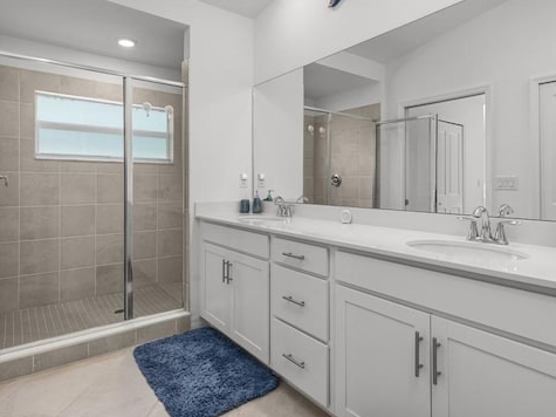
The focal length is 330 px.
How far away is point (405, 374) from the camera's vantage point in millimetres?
1205

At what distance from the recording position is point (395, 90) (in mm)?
1858

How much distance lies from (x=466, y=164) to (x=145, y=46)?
267cm

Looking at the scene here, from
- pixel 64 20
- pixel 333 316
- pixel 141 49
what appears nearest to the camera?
pixel 333 316

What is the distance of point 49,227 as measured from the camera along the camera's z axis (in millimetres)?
2584

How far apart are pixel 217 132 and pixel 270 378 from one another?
1737 mm

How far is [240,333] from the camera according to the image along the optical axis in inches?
80.4

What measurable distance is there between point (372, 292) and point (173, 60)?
9.56 ft

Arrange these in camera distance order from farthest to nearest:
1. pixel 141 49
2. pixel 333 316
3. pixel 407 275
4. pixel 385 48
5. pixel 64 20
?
pixel 141 49 → pixel 64 20 → pixel 385 48 → pixel 333 316 → pixel 407 275

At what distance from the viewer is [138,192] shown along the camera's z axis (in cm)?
234

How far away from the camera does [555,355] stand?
0.90 metres

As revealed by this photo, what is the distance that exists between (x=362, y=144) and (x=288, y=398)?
1470 millimetres

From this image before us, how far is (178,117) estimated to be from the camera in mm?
2458

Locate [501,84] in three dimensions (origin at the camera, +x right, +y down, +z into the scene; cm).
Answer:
(95, -53, 146)

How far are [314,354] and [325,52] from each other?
71.1 inches

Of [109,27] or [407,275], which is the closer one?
[407,275]

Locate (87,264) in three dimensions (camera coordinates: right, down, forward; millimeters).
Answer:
(-1538, 445, 2622)

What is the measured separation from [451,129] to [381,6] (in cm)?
81

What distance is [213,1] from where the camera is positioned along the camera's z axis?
2469mm

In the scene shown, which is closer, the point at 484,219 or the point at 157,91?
the point at 484,219

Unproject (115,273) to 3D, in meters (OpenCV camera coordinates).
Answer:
(-1.23, 0.49, 2.47)

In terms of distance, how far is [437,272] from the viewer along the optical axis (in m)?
1.11
